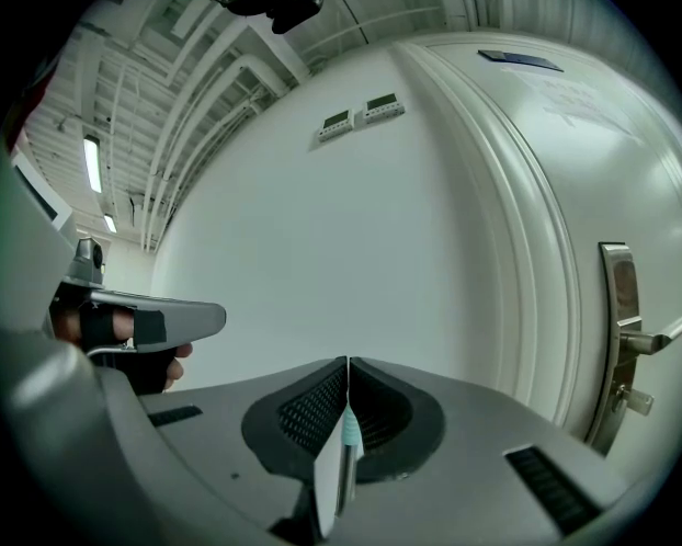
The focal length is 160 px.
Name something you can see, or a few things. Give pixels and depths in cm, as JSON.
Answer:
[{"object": "mop", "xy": [350, 428], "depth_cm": 16.8}]

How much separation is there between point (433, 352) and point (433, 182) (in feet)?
0.721

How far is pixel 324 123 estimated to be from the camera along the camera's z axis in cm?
33.7

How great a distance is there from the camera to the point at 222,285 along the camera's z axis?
41.7 cm

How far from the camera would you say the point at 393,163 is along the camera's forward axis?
0.232 metres

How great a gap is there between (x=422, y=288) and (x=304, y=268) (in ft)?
0.597

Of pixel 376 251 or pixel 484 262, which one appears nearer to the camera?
pixel 484 262

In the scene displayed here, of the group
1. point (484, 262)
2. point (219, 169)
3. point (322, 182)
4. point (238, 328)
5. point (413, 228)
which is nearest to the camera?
point (484, 262)

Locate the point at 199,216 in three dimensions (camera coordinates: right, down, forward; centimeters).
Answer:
(-81.6, -32.3, 76.3)

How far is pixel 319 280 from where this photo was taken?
0.822 ft

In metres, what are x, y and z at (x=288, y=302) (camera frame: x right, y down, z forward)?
(-0.088, 0.049, 0.273)

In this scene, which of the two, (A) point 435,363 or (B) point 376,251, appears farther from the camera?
(B) point 376,251

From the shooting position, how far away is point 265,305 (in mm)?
301

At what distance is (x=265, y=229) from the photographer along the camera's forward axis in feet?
1.155

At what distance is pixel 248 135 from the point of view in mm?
714

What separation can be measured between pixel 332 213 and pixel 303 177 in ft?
0.481

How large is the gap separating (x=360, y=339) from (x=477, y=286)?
0.501ft

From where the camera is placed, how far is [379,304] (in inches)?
7.86
